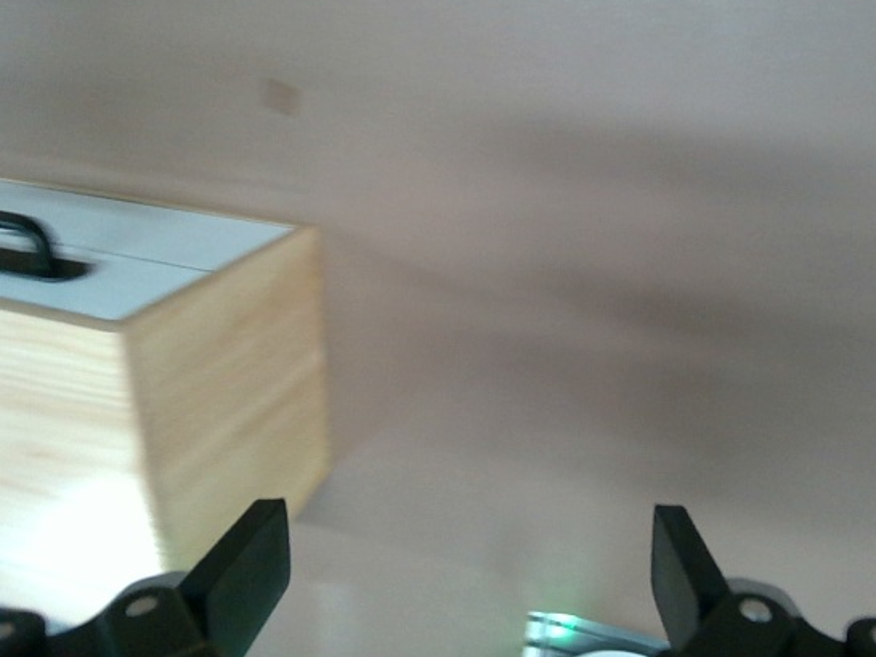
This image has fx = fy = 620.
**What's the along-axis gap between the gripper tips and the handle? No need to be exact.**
227 mm

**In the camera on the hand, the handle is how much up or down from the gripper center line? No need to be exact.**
Up by 53 mm

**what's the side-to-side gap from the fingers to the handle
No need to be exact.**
Left by 282 mm

